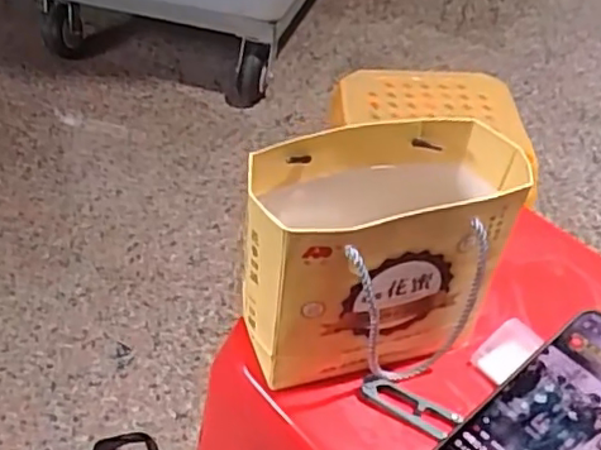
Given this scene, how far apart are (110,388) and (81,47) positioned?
86.3 centimetres

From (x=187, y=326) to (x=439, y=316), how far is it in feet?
2.266

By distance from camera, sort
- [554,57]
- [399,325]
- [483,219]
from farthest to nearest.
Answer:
[554,57]
[399,325]
[483,219]

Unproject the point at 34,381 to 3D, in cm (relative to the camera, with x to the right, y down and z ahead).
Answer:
(-38.3, 22.6, 100.7)

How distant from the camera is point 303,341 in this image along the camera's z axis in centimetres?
44.4

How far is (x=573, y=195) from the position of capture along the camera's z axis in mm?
1352

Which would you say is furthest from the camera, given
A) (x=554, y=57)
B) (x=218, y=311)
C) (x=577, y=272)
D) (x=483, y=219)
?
(x=554, y=57)

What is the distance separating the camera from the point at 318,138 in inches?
17.47

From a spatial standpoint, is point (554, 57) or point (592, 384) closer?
point (592, 384)

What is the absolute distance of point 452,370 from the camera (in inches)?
19.87

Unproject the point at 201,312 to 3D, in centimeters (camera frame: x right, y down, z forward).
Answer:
(-15.8, 14.1, 113.7)

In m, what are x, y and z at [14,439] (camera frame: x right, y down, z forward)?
(-0.388, 0.291, 0.941)

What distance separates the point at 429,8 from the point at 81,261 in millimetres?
1076

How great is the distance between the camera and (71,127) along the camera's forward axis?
1.469m

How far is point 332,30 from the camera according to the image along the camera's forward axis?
1.759 metres

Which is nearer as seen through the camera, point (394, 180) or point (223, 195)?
point (394, 180)

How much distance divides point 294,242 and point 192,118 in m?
1.118

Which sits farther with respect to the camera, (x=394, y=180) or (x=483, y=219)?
(x=394, y=180)

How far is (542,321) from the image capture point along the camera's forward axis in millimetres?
566

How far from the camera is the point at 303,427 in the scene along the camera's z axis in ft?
1.536

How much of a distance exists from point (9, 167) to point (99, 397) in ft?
1.760

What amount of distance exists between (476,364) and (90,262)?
0.813 metres

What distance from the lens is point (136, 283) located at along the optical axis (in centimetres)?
114.7
